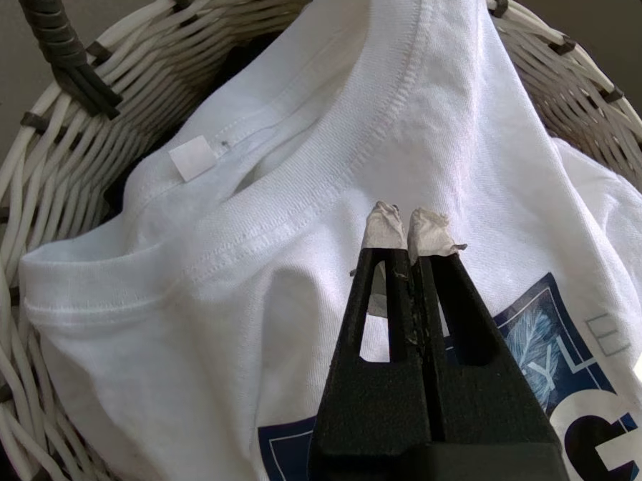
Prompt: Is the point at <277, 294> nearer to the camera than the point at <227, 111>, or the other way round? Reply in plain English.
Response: Of the point at <227, 111> and the point at <277, 294>, the shallower in depth is the point at <277, 294>.

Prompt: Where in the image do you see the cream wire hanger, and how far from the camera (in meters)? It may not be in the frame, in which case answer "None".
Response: None

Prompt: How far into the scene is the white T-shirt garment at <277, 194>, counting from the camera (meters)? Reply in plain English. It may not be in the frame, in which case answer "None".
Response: The white T-shirt garment at <277, 194> sits 0.175 meters from the camera.

